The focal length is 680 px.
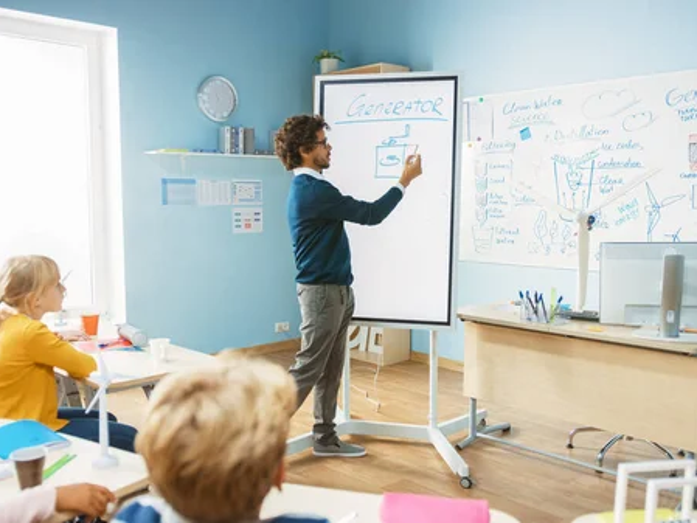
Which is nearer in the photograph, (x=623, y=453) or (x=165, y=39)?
(x=623, y=453)

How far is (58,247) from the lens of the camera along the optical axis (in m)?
4.84

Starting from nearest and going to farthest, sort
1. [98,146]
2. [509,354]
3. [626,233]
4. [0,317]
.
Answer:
[0,317] < [509,354] < [626,233] < [98,146]

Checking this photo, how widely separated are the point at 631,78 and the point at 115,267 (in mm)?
3718

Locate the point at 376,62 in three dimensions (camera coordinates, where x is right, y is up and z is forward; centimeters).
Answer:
(23, 165, 565)

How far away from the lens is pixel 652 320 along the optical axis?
291 centimetres

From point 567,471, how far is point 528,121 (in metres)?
2.38

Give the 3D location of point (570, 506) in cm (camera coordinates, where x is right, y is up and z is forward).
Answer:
(94, -104, 286)

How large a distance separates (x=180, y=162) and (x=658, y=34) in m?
3.33

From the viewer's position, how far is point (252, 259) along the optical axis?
5.66 metres

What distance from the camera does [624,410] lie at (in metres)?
2.93

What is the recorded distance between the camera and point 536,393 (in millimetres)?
3249

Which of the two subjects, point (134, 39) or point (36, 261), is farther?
point (134, 39)

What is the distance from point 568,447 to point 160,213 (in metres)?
3.25

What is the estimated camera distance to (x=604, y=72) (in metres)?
4.23

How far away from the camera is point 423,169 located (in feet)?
11.1

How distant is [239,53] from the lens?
544 cm

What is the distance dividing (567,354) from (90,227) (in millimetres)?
3479

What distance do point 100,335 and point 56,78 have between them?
8.14ft

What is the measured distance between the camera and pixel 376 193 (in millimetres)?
3471

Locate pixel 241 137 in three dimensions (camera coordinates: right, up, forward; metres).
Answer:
(-0.83, 0.97, 5.31)

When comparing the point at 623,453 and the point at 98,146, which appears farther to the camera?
the point at 98,146

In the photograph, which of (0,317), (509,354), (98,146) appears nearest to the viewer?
(0,317)
